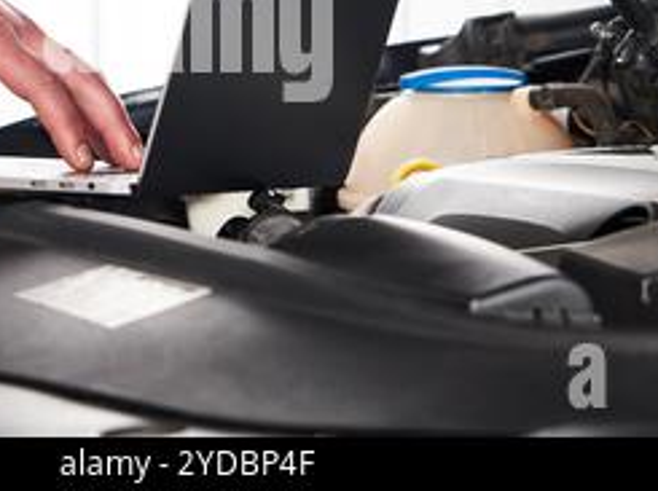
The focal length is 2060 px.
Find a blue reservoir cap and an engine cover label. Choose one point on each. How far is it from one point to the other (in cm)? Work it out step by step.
Blue reservoir cap: at (463, 79), depth ≈ 160.3 cm
Engine cover label: at (114, 296), depth ≈ 106.9 cm
Difference across the image ≈ 27.4 cm
Depth difference = 160.3 - 106.9 = 53.4 cm
Straight-line distance = √(difference across the image² + depth difference²) = √(27.4² + 53.4²) = 60.0 cm
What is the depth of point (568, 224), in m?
1.164
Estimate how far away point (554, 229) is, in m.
1.163
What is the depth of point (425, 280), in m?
1.027
